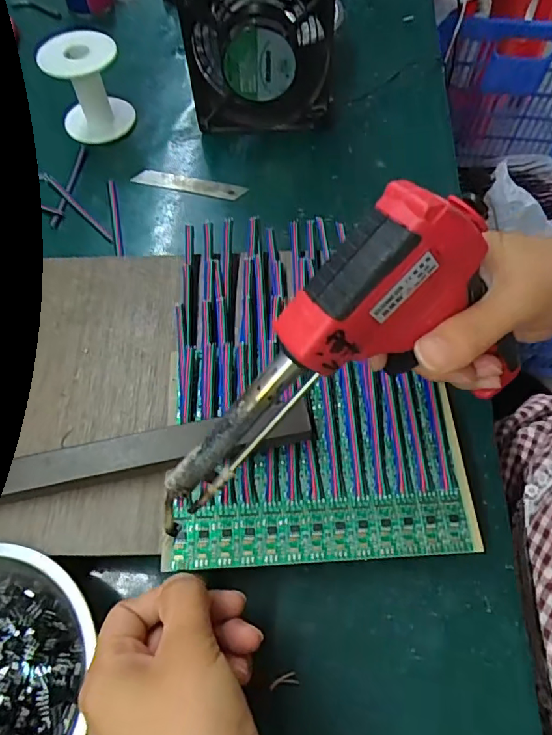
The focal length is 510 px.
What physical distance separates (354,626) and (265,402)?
0.144 m

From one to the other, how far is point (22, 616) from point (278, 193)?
0.359 m

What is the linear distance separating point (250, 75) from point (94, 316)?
0.834ft

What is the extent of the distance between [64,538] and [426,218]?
239 millimetres

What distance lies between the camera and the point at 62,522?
0.277 metres

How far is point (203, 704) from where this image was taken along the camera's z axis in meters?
0.191

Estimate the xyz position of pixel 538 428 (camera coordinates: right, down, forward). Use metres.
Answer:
(0.231, 0.054, 0.449)

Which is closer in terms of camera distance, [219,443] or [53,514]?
[219,443]

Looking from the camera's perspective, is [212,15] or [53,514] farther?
[212,15]

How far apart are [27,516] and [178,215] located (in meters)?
0.261

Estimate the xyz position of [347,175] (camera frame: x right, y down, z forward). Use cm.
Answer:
(6.3, -16.8, 44.7)

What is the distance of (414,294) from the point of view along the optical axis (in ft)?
0.684

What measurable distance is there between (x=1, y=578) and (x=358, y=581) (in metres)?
0.197

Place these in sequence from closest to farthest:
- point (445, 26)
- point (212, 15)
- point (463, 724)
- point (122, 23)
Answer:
point (463, 724)
point (212, 15)
point (122, 23)
point (445, 26)

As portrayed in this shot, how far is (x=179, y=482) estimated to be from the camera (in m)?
0.230

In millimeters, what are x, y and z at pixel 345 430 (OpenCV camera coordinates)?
(41, 37, 296)

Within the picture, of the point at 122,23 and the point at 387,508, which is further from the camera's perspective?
the point at 122,23

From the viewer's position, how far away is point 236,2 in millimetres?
419

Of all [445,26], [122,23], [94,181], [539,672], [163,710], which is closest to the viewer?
[163,710]

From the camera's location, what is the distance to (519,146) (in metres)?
1.332

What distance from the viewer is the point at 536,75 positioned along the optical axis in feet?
3.883

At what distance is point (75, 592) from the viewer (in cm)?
25.4

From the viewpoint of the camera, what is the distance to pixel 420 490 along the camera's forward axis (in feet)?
0.915
